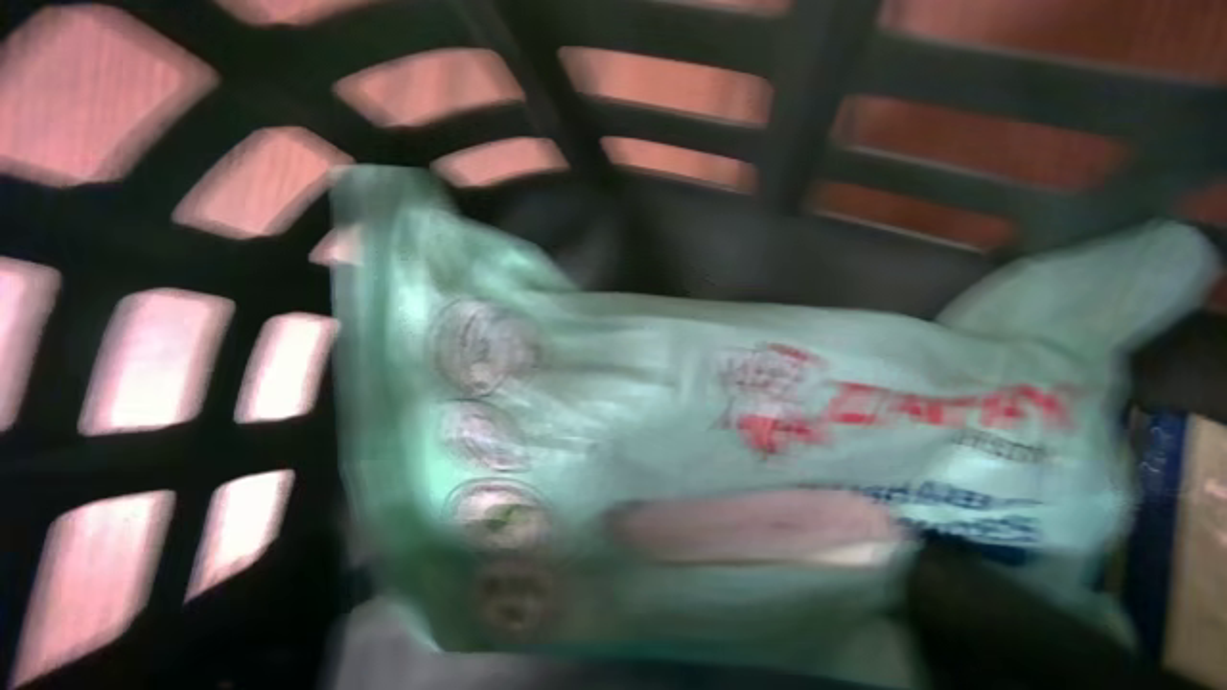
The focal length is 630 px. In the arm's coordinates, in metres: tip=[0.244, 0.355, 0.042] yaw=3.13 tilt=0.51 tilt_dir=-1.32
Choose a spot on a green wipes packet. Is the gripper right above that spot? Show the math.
Green wipes packet: pixel (654, 470)
Going straight down, the gripper lands at: (611, 566)
Offset right in the picture: about 0.008 m
Offset up in the picture: about 0.016 m
Picture right, in the arm's axes = (cos(yaw), sin(yaw)) = (cos(3.13), sin(3.13)) = (-1.000, 0.012)
Picture up, in the arm's axes = (-sin(yaw), cos(yaw)) = (-0.012, -1.000)
Move = offset right * picture right + offset up * picture up = 0.008 * (-1.000, 0.012) + 0.016 * (-0.012, -1.000) = (-0.008, -0.016) m
Goal = tip + move = (0.244, 0.355) + (-0.008, -0.016) = (0.236, 0.339) m
Length of the move = sqrt((-0.008)^2 + (-0.016)^2) = 0.018 m
Lined up (within 0.02 m)? 0.018 < 0.02, so yes
